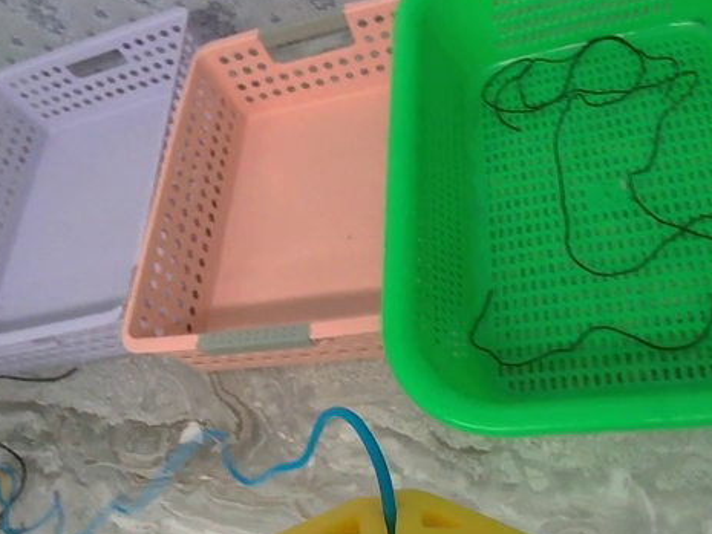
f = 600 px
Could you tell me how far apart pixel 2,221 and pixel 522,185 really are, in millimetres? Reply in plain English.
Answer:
The distance from pixel 2,221 to pixel 522,185 is 529 millimetres.
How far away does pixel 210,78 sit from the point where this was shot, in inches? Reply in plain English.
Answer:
Seen from the camera, pixel 210,78 lies at a depth of 21.9 inches.
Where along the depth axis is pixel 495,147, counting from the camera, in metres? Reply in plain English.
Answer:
The camera is separated from pixel 495,147 by 0.472 metres.
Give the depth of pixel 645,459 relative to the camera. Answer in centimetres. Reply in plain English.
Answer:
Looking through the camera, pixel 645,459 is about 33.3 centimetres away.
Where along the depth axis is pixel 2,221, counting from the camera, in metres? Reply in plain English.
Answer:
Looking through the camera, pixel 2,221 is about 0.639 metres away.
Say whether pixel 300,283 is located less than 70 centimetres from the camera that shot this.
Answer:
Yes.
